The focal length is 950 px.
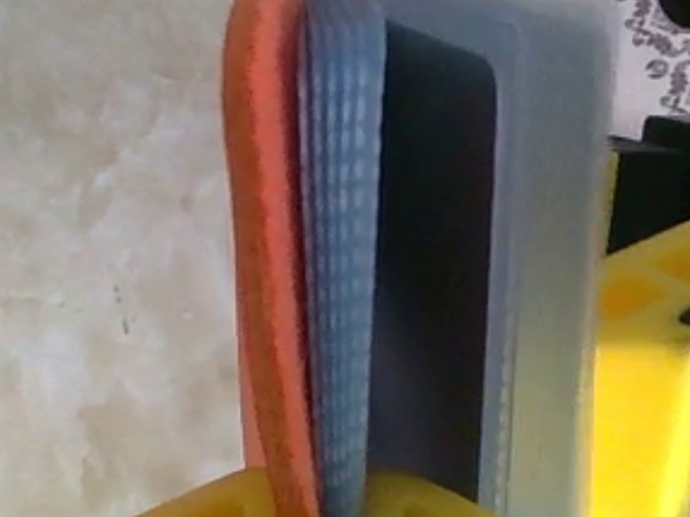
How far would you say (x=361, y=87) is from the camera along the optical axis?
0.069 m

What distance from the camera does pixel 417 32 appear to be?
0.261 feet

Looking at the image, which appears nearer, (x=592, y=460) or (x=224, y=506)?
(x=224, y=506)

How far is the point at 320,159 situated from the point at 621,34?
0.645 meters

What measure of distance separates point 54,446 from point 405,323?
279mm

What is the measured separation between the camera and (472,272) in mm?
85

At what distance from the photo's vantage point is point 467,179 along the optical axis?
0.082m

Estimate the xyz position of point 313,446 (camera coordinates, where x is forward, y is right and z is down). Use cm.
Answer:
(7.3, -0.2, 1.4)

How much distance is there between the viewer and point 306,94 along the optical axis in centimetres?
6.7

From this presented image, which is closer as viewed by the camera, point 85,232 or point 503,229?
point 503,229

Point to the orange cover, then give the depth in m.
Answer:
(270, 272), 0.069 m

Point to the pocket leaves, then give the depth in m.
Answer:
(445, 222), 0.084 m

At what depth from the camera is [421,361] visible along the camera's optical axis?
90 mm

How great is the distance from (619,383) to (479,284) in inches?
1.54

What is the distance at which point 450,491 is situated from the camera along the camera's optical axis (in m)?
0.094

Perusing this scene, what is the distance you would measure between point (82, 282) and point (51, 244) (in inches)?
0.79

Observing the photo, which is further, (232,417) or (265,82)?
(232,417)

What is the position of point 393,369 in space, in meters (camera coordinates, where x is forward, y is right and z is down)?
(0.091, 0.004, 0.010)

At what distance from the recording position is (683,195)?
7.05 inches
